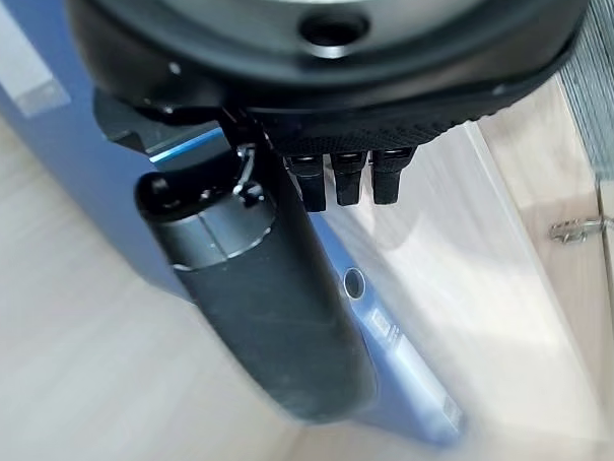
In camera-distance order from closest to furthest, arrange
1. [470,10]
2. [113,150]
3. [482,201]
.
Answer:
[470,10], [482,201], [113,150]

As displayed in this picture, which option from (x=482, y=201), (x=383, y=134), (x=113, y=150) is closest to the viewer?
(x=383, y=134)

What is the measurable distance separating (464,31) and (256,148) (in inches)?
1.53

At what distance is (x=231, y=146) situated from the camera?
2.28 inches

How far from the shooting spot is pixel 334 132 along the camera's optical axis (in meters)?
0.061

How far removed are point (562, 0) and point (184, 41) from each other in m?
0.056

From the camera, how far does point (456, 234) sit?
0.589 feet

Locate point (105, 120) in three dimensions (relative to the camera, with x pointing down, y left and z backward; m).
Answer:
(-0.022, 0.041, -0.063)

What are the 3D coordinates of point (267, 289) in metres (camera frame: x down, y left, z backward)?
(0.014, 0.009, -0.070)

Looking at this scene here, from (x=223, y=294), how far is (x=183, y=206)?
0.069 feet

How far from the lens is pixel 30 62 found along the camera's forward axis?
0.636ft

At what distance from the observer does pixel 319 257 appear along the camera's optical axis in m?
0.082

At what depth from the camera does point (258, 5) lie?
0.044 metres

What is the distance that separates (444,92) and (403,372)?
227mm

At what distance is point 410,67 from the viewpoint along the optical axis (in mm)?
48

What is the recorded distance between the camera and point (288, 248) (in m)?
0.069

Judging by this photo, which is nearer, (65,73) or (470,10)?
(470,10)

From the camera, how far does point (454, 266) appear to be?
0.635 ft

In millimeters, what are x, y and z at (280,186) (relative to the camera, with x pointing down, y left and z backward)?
(-10, 6, -68)

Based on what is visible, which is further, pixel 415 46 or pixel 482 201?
pixel 482 201

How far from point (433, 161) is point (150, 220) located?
13.8cm

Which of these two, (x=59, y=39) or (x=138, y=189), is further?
(x=59, y=39)

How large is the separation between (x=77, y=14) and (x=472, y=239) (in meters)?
0.189
